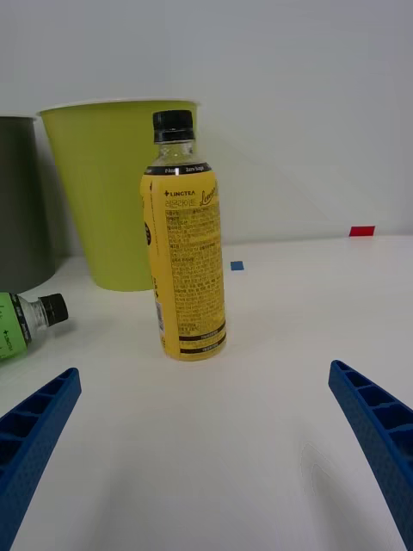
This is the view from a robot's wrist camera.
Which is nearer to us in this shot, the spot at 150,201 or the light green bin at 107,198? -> The spot at 150,201.
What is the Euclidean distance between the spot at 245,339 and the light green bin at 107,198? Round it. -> ~9 inches.
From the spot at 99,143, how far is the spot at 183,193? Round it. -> ~7 inches.
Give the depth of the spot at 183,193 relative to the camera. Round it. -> ~10 inches.
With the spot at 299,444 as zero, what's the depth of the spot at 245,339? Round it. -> ~5 inches.
